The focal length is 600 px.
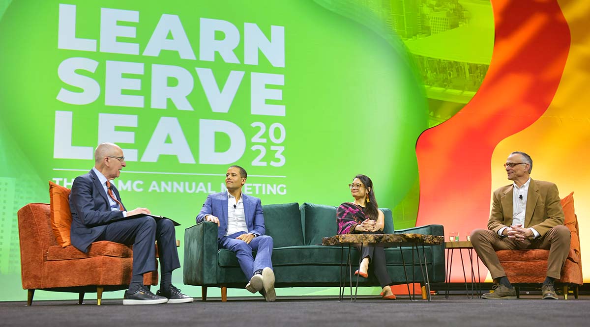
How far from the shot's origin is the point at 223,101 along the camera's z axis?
5.48 meters

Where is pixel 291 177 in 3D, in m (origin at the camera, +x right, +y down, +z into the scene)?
(-0.03, 0.13, 5.58)

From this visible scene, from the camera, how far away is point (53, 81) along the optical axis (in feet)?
16.5

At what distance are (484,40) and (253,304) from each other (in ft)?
14.4

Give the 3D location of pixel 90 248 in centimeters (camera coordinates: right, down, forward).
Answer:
(-122, 51, 362)

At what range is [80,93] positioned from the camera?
201 inches

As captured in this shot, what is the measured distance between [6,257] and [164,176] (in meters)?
1.39

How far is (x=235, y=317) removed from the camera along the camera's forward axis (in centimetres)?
235

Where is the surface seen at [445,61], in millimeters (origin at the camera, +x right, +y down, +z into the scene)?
(1575, -1066, 6312)

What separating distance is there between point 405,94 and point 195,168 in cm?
226

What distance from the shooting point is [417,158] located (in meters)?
6.00

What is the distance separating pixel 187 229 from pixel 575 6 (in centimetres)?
523

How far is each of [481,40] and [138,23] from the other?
142 inches

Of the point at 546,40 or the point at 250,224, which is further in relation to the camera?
the point at 546,40

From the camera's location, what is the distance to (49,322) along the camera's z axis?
2.19 meters

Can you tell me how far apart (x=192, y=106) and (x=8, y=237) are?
1.85 meters

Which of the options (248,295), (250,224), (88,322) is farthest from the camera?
(248,295)

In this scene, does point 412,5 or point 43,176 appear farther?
point 412,5

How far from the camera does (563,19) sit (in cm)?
688

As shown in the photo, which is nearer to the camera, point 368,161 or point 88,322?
point 88,322

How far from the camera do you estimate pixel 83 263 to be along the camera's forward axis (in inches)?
142

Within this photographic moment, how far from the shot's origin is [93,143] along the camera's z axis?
16.6 ft

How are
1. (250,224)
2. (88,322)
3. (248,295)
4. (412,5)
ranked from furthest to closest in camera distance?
(412,5) > (248,295) > (250,224) > (88,322)
